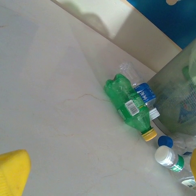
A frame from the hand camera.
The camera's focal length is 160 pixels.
finger-to-blue label at pixel [140, 89] gap (inches) ... 12
the yellow cap at pixel [149, 134] sideways correction (inches; positive means right) ... +3
remaining stroke from the gripper tips to the yellow cap at pixel [149, 134] (inches) ... 8
